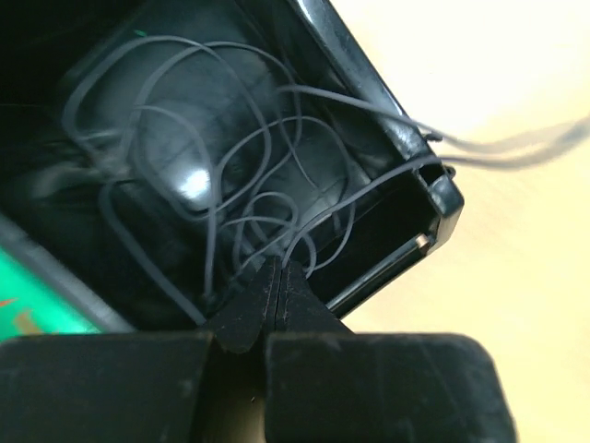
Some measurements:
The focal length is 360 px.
The z-distance from the camera to point 561,244 is 21.9 centimetres.
In camera coordinates, point 539,215 has a depth of 21.1 centimetres.
From where the picture was taken, point 549,122 is about 19.3 centimetres away.
From the viewpoint of this photo, point 279,136 is 17.8 centimetres away.
Looking through the camera, point 496,20 is about 17.3 centimetres away.
Relative to the camera, point 187,183 sits at a depth of 18.1 centimetres.
